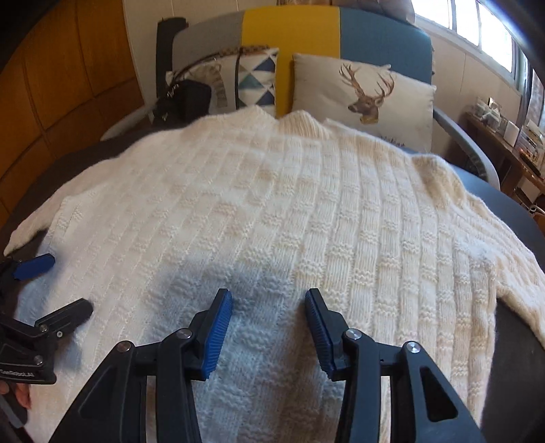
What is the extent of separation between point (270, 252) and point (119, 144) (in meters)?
0.439

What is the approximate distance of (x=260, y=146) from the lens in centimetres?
21.3

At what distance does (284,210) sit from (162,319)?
0.379ft

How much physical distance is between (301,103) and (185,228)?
24.25 inches

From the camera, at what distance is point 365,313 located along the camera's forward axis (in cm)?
10.7

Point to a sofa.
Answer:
(374, 37)

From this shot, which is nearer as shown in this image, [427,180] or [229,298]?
[229,298]

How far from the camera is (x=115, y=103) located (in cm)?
83.9

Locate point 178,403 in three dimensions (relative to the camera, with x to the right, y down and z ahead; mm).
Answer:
(-26, 49, 43)

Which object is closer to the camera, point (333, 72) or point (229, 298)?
point (229, 298)

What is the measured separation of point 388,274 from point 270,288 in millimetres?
78

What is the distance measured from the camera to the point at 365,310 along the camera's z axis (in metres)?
0.108

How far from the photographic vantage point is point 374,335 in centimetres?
9.7

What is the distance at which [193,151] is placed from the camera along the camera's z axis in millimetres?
220

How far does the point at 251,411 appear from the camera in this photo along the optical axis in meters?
0.077

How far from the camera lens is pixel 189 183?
18.5cm

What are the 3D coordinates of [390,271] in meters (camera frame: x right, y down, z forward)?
(0.082, 0.022, 0.122)

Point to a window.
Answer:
[477, 24]

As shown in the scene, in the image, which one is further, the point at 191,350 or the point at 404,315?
the point at 404,315
